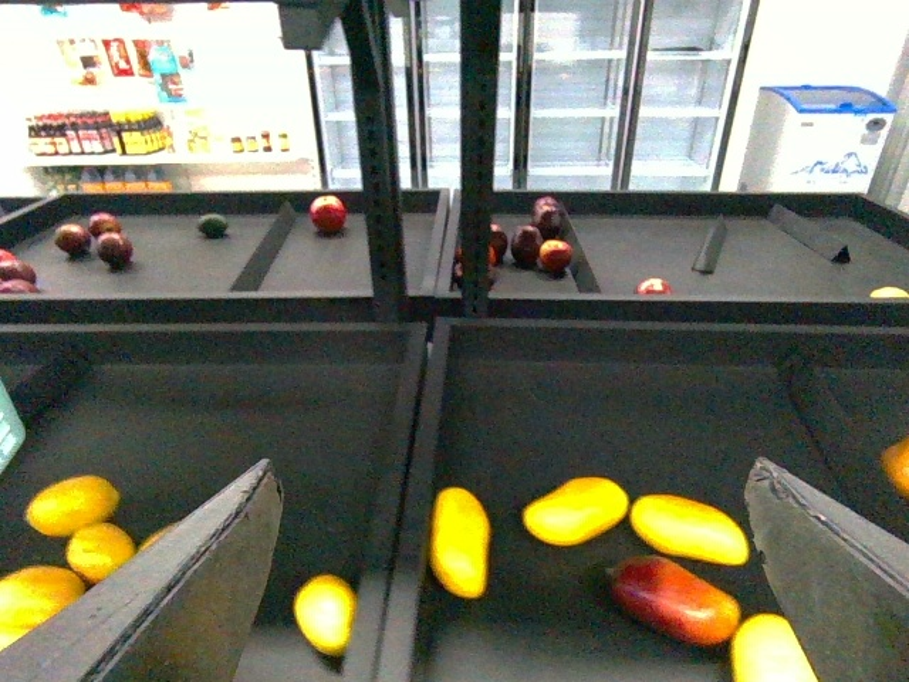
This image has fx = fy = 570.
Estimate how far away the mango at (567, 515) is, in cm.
67.4
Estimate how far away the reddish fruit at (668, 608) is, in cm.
53.6
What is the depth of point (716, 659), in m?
0.500
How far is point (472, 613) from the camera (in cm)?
56.0
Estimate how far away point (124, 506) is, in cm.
68.5
